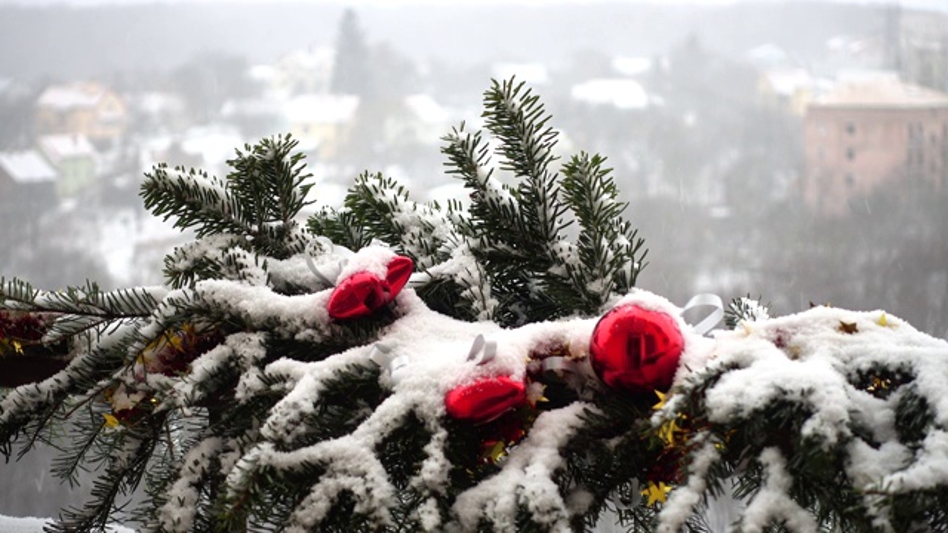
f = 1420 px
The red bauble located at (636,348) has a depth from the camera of 87.8 cm.
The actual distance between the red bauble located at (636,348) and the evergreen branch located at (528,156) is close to 22.2 cm.
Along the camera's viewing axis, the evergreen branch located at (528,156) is 104.6 cm out.
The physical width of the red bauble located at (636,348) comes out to 5.8 cm.
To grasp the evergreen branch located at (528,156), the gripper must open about 4.2 cm.
